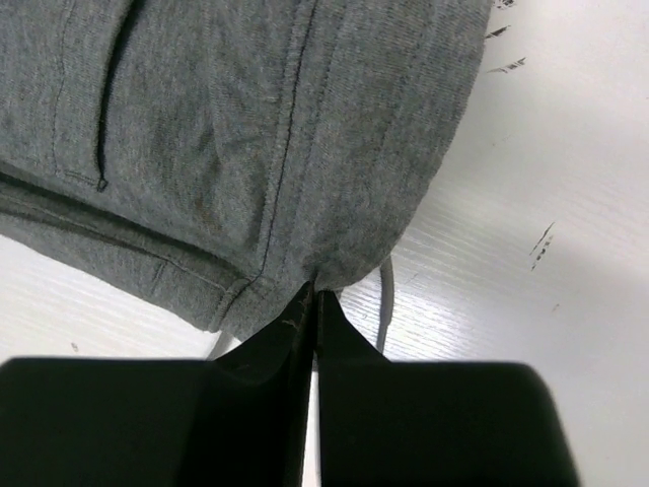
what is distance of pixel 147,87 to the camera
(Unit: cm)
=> 15.0 cm
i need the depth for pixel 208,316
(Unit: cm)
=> 17.2 cm
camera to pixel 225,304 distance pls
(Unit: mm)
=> 169 mm
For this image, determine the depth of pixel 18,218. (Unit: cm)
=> 16.6 cm
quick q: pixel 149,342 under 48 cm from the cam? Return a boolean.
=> true
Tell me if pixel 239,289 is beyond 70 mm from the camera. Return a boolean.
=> true
